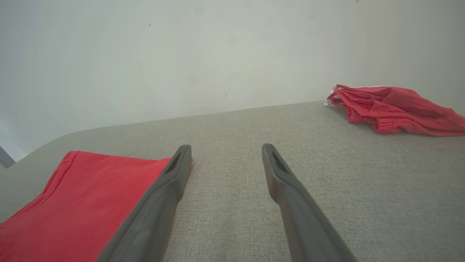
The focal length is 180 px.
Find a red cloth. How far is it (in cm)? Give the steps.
Pixel: (389, 107)
Endpoints: (395, 133), (397, 87)
Span in the image = √((397 − 395)² + (133 − 87)²) = 46 px
Real span ≈ 6.6 cm
Depth = focal length × real span / span in the image = 180 × 6.6 / 46 = 25.8 cm
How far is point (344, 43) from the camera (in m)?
0.502
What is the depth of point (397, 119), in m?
0.253
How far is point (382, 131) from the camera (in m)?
0.263
